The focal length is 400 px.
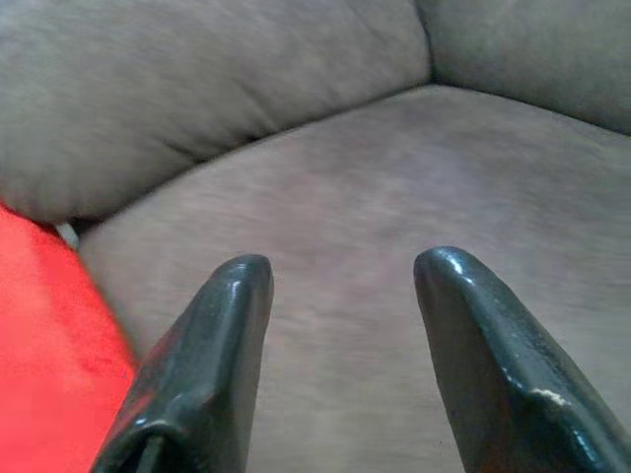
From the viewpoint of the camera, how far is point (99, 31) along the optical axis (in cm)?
36.1

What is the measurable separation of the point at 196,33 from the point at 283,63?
0.094 meters

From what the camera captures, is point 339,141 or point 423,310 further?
point 339,141

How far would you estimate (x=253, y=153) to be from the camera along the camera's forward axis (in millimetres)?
403

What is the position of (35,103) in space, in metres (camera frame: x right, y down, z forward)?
(-0.229, -0.104, 0.327)

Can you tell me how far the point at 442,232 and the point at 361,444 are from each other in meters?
0.161

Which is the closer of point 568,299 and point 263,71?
point 568,299

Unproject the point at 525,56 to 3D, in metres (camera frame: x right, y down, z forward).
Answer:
(0.248, -0.205, 0.465)

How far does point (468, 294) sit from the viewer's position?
0.075m

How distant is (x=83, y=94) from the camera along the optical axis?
34.1 centimetres

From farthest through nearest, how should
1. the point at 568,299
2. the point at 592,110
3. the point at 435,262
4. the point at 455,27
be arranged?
1. the point at 455,27
2. the point at 592,110
3. the point at 568,299
4. the point at 435,262

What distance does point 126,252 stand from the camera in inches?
12.60

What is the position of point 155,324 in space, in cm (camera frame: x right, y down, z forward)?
(-10.6, 6.2, 26.5)

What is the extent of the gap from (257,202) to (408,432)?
21.0 cm

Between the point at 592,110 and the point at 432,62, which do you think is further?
the point at 432,62

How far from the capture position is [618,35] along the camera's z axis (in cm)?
40.4

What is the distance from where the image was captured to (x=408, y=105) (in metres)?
0.483

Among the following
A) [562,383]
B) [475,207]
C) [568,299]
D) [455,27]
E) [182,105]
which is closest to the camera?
[562,383]

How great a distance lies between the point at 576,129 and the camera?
433mm

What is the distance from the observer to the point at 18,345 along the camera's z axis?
239mm

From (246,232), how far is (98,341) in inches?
4.97

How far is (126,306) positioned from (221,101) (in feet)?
0.738

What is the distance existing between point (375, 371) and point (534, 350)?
17.6 centimetres
